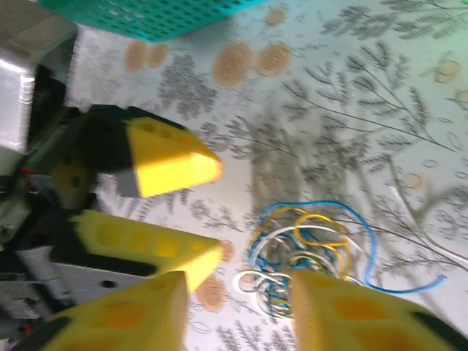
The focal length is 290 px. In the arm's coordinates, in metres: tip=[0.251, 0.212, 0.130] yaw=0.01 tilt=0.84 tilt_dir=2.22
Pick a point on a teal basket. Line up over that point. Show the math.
Teal basket: at (155, 21)
Where the gripper would land: (334, 257)
Gap right in the image: about -0.126 m
Gap up in the image: about 0.204 m
Image right, in the arm's axes = (cos(yaw), sin(yaw)) = (cos(0.01), sin(0.01)) = (1.000, 0.010)
Image up, in the arm's axes = (-sin(yaw), cos(yaw)) = (-0.010, 1.000)
Move = gap right * image right + gap up * image up = -0.126 * (1.000, 0.010) + 0.204 * (-0.010, 1.000) = (-0.128, 0.203) m
Target = tip + move = (0.251, 0.212) + (-0.128, 0.203) = (0.123, 0.415) m
Distance to move = sqrt((-0.128)^2 + 0.203^2) = 0.240 m
Lined up before moving (within 0.02 m)? 0.240 >= 0.02, so no
